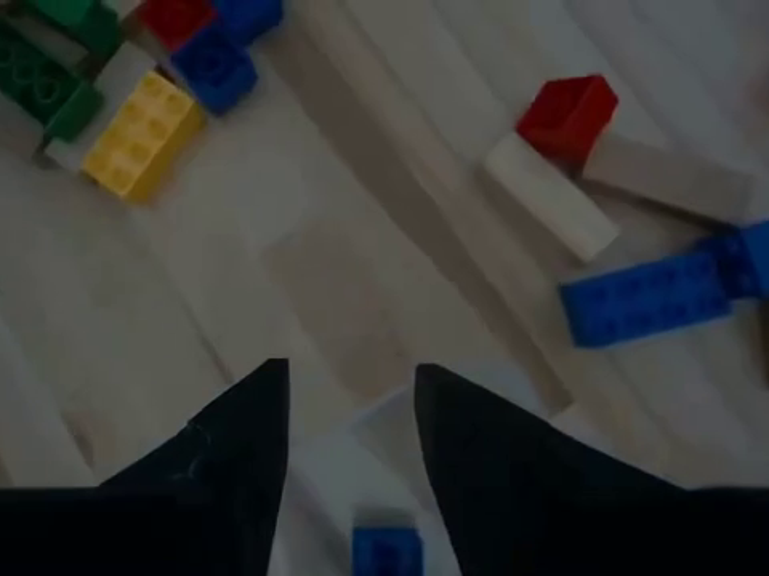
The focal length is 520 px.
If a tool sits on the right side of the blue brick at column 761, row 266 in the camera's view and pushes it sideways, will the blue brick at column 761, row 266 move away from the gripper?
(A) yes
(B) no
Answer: B
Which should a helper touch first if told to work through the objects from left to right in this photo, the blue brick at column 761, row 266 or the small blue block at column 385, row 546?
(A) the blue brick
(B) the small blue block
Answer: B
